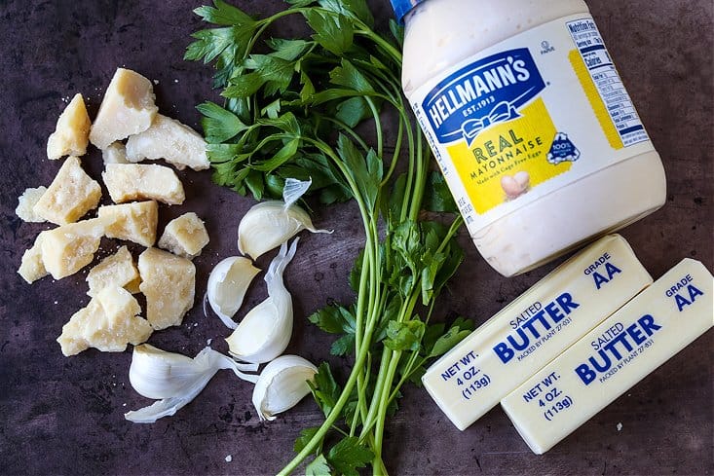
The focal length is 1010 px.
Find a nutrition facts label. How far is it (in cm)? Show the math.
Position in the image: (607, 81)
Opposite edges: (578, 19), (637, 142)
Span in the image = √((637 − 578)² + (142 − 19)²) = 136 px
Real span ≈ 6.1 cm
Distance = focal length × real span / span in the image = 1010 × 6.1 / 136 = 45.3 cm
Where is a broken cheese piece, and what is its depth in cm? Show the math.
Position in the image: (105, 324)
Opposite edges: (57, 342), (140, 311)
Span in the image = √((140 − 57)² + (342 − 311)²) = 89 px
Real span ≈ 4.6 cm
Distance = focal length × real span / span in the image = 1010 × 4.6 / 89 = 52.2 cm
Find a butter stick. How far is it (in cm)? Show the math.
Position in the image: (535, 330)
Opposite edges: (439, 404), (632, 252)
Span in the image = √((632 − 439)² + (404 − 252)²) = 246 px
Real span ≈ 11.9 cm
Distance = focal length × real span / span in the image = 1010 × 11.9 / 246 = 48.9 cm
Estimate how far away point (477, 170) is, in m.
0.448
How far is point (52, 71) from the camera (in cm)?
53.9
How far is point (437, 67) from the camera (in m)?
0.448
